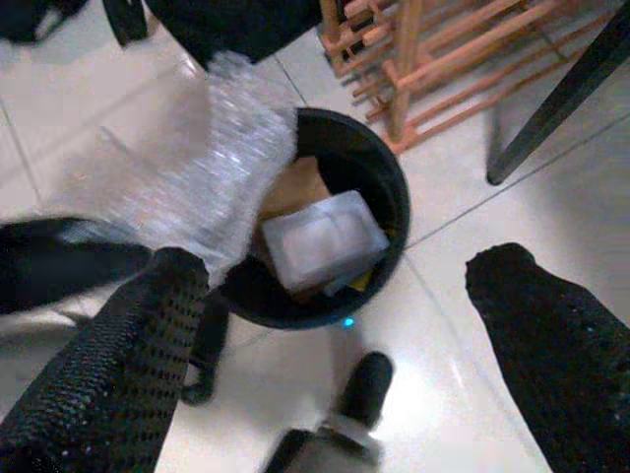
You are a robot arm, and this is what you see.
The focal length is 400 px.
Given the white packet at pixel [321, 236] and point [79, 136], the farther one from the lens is point [79, 136].
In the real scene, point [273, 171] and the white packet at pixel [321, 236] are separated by 10.8 inches, point to point.
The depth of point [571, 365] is 2.5 inches.
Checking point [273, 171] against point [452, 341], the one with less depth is point [273, 171].
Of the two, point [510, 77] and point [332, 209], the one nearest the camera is point [332, 209].
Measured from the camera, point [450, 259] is 24.2 inches away.
